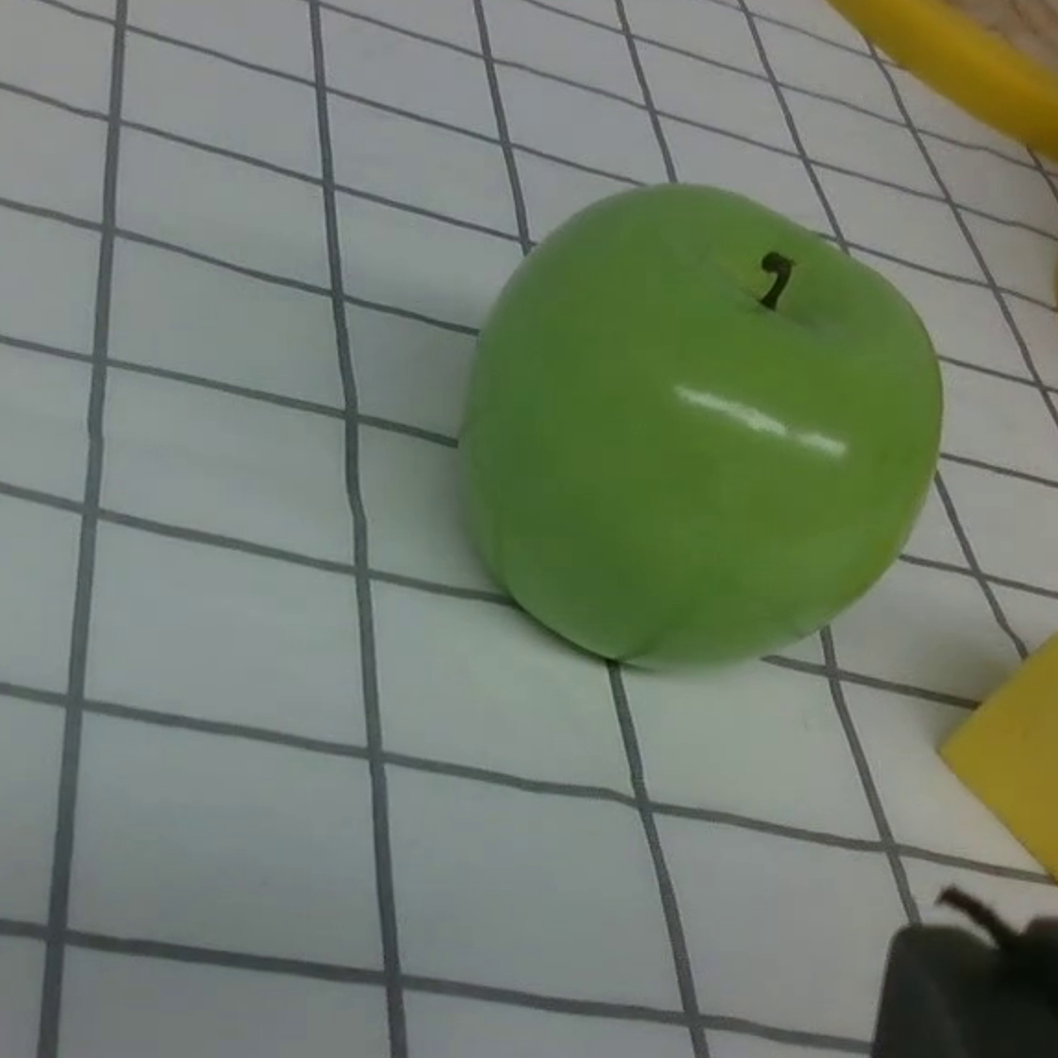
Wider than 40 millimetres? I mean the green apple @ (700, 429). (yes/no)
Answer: yes
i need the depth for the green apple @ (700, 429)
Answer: It's about 240 millimetres away.
